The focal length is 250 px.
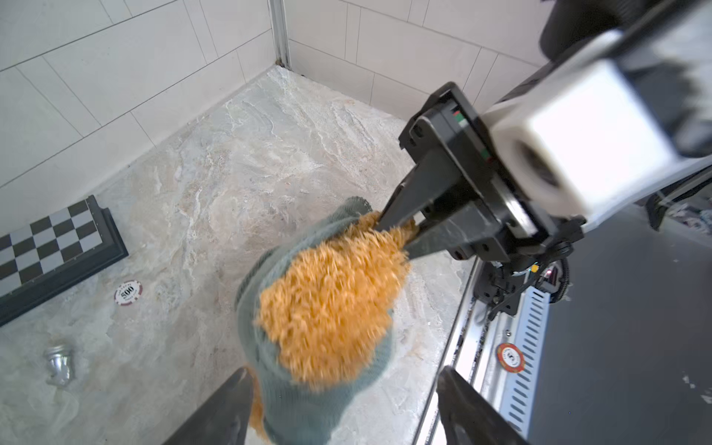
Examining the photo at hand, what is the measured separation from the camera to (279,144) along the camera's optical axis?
0.60 metres

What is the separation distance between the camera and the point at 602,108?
0.208 ft

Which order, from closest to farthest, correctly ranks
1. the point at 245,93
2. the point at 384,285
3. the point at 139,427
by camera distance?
the point at 384,285, the point at 139,427, the point at 245,93

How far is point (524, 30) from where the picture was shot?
0.48 meters

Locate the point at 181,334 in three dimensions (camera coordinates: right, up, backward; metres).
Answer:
(-0.250, -0.141, -0.386)

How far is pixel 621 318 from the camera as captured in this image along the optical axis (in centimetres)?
43.0

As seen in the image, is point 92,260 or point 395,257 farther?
point 92,260

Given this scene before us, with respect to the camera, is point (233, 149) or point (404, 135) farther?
point (233, 149)

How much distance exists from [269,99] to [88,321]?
0.59 metres

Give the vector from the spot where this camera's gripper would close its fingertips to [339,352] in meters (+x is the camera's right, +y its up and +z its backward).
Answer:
(-0.001, -0.003, -0.029)

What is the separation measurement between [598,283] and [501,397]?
298 mm

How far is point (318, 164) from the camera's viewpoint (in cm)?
57.1

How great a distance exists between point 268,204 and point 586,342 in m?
0.61

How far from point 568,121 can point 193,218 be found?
548 mm

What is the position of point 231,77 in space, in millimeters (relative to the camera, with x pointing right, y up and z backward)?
(-305, 408, -680)

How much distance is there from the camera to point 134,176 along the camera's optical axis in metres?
0.53

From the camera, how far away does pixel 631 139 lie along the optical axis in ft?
0.20

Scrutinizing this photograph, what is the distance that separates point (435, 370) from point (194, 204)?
523mm

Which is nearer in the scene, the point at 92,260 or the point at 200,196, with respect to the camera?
the point at 92,260

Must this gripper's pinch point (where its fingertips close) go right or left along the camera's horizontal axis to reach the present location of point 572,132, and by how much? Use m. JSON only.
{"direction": "right", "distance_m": 0.064}

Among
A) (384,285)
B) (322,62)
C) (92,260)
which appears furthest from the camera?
(322,62)

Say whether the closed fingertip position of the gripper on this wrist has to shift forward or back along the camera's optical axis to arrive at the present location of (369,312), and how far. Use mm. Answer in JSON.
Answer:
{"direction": "forward", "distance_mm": 33}

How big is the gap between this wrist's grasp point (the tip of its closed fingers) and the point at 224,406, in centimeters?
4.0

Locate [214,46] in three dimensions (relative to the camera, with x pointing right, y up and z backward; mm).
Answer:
(-315, 437, -608)

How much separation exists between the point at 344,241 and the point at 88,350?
468mm

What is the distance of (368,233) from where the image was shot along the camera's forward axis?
0.471 ft

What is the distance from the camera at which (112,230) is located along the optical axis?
0.45 meters
